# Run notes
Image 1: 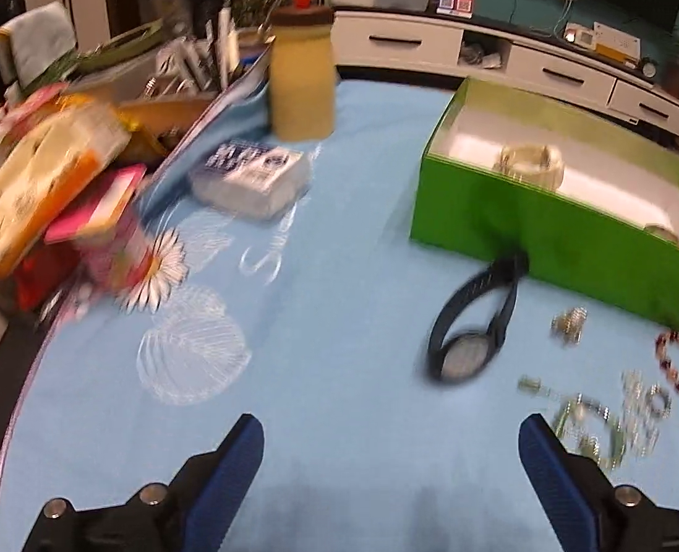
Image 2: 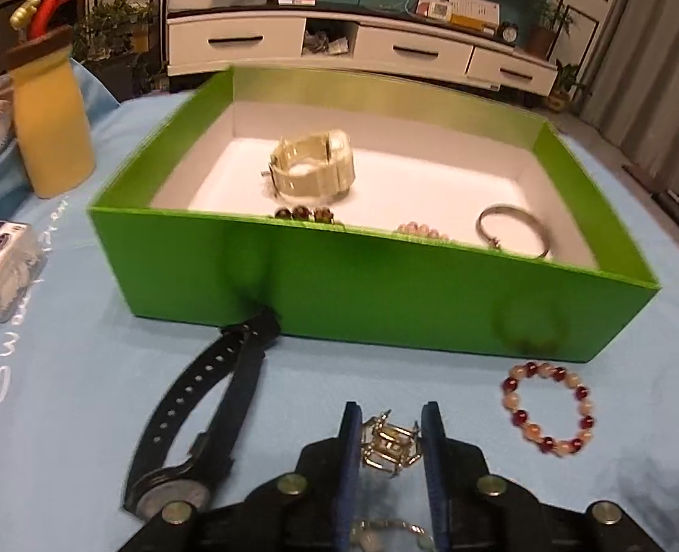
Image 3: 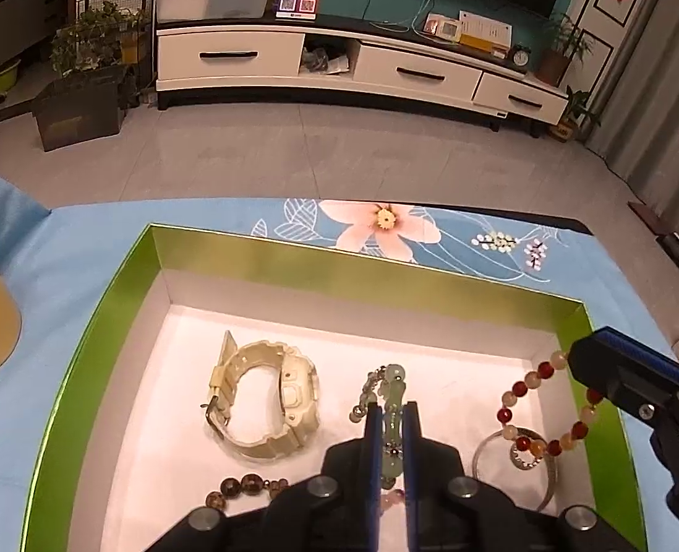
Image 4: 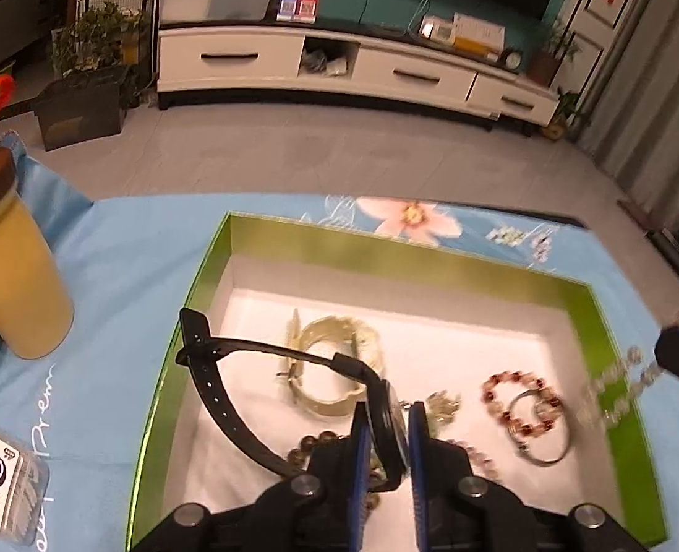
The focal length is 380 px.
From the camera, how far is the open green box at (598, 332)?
It's 23.1 centimetres away.

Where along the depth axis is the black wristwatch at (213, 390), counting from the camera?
Approximately 12.9 centimetres.

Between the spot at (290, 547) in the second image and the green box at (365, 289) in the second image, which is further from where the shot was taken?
Farther: the green box at (365, 289) in the second image

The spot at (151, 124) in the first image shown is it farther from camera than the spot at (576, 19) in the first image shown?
no

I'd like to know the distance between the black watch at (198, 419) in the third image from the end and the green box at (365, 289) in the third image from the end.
It comes to 9.5 centimetres.

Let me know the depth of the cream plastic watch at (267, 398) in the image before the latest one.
About 21.4 centimetres from the camera.

